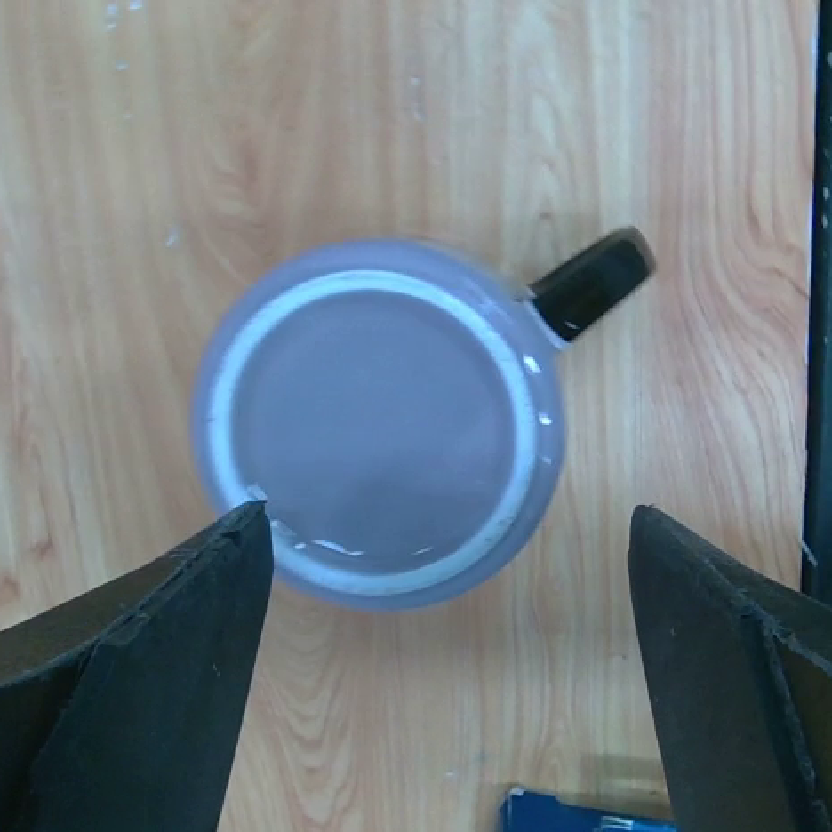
Query: Pulling a string tight with the handle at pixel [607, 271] as the anchor and the mug as the far end, which way does it stretch in the image, right or left?
Result: left
Query: Seen by the camera, which item is not farther right, the mug or the handle?
Result: the mug
Query: If someone viewed this photo upside down, would the handle look higher than the mug to them?
Result: no
